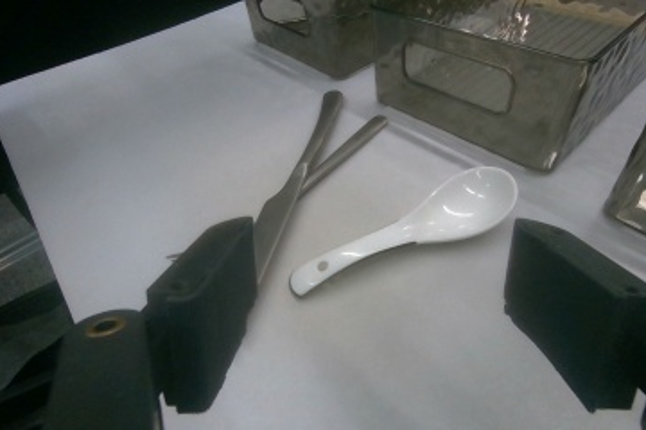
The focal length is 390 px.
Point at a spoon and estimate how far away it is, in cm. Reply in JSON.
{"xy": [469, 205], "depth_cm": 22.7}
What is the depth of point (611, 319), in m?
0.067
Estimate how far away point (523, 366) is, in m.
0.171
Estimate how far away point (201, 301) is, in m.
0.068
